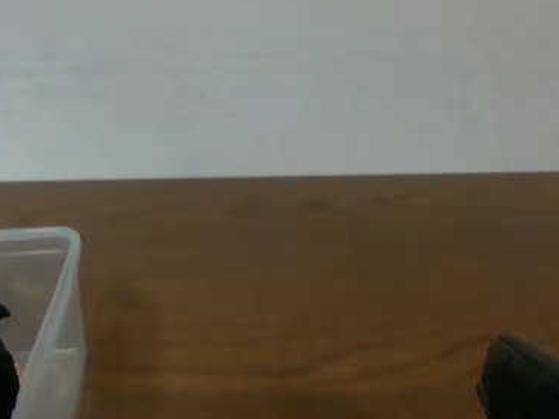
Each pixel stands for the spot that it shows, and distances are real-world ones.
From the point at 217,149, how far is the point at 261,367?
332 millimetres

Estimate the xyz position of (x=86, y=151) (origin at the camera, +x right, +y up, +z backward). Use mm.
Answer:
(-244, 73, -600)

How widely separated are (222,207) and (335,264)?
0.537 ft

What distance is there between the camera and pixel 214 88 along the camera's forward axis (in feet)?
1.890

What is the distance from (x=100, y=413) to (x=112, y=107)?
37.9 centimetres

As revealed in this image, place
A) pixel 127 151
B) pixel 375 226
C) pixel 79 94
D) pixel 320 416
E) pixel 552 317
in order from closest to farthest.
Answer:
pixel 320 416 < pixel 552 317 < pixel 375 226 < pixel 79 94 < pixel 127 151

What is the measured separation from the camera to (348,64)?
57.8 centimetres

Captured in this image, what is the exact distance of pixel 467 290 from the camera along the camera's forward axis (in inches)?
17.12

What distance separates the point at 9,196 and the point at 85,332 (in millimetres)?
295

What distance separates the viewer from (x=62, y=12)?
518 mm

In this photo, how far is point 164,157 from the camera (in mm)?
613

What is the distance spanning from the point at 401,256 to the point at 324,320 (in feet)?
0.406

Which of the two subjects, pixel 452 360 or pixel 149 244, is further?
pixel 149 244

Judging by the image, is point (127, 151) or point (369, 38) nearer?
point (369, 38)

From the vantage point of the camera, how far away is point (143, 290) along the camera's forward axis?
1.385 ft

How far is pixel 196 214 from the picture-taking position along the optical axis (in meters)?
0.545

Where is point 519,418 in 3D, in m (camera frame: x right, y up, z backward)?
(0.041, -0.036, -0.087)

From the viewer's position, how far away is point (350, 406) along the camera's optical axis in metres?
0.321

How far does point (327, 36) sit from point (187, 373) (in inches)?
15.73

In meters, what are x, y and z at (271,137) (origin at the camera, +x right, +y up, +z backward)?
(-0.010, 0.090, -0.614)

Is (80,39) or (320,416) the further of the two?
(80,39)

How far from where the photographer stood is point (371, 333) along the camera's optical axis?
383 mm

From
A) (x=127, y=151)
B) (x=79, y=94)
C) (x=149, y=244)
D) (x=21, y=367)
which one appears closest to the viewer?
(x=21, y=367)
